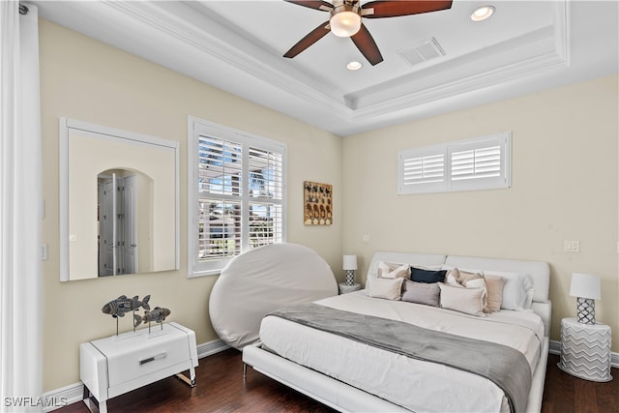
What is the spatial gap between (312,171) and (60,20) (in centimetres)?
301

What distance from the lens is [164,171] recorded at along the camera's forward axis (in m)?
2.98

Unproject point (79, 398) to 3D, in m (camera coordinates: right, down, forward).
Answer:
(-1.67, 1.39, 2.44)

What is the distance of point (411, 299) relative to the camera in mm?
3373

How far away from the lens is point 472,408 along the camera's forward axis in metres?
1.74

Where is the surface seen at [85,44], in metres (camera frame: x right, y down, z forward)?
(-1.70, -1.24, 2.55)

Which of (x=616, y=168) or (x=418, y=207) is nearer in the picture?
(x=616, y=168)

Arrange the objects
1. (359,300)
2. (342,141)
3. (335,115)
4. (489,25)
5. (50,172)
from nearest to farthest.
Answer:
1. (50,172)
2. (489,25)
3. (359,300)
4. (335,115)
5. (342,141)

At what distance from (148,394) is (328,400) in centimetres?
140

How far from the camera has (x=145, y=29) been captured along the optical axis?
2.45 m

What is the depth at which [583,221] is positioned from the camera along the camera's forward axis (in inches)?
127

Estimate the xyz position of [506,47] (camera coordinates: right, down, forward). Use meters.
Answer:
(1.83, -1.47, 3.11)

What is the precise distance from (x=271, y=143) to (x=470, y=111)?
2.37 metres

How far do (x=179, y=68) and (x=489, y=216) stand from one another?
3563 millimetres

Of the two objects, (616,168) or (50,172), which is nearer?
(50,172)

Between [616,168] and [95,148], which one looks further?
[616,168]

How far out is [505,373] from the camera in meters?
1.85

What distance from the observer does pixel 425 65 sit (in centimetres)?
346

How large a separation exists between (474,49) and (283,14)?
1.85 meters

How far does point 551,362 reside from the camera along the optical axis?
3.16 meters

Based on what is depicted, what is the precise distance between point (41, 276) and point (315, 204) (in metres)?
3.07

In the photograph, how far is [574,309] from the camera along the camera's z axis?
10.7 ft

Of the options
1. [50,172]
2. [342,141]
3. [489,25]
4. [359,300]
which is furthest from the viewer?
[342,141]
